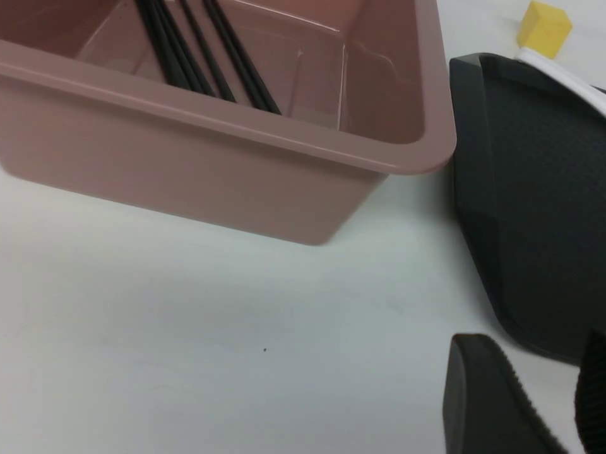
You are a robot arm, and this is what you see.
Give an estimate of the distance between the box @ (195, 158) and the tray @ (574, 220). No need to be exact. It's about 249 mm.
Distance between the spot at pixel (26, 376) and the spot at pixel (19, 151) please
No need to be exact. Approximately 100 mm.
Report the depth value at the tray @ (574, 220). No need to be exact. 358 mm, roughly.
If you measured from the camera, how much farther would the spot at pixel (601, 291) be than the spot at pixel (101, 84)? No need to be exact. Approximately 114 mm.
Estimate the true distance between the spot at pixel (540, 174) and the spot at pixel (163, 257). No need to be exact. 262 mm
